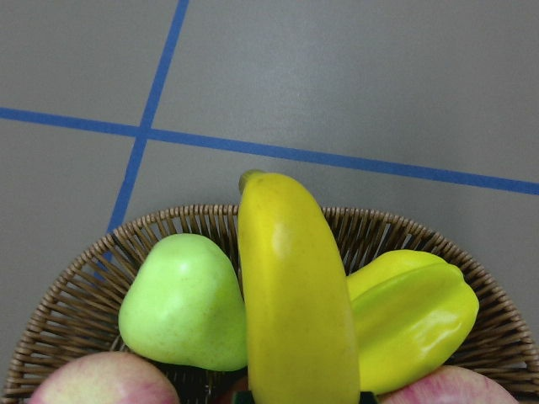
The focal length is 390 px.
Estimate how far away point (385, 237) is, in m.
0.26
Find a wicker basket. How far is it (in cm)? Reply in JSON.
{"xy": [72, 324], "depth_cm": 25.2}
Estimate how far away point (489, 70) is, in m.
0.34
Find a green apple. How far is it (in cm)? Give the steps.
Position in the image: (182, 310)
Edges: (182, 233), (182, 364)
Span in pixels = 364 - 233 = 131 px
Actual span ≈ 7.5 cm
Distance from the camera = focal length · actual span / span in pixels = 390 · 7.5 / 131 = 22.3 cm
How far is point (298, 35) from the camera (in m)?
0.36
